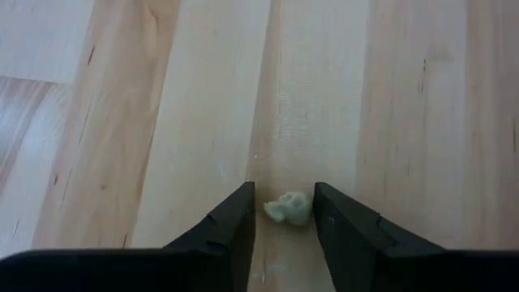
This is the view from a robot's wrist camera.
[INFO] the small pale grey-white trinket aperture needed: 1.1 centimeters
[INFO] the small pale grey-white trinket overall length: 1.9 centimeters
